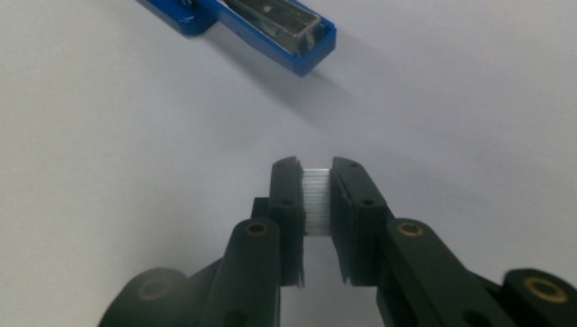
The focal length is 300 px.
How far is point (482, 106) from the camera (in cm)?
14.0
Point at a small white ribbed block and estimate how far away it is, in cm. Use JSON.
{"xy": [315, 176], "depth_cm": 9.4}
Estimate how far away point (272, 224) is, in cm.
6.9
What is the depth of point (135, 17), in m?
0.188
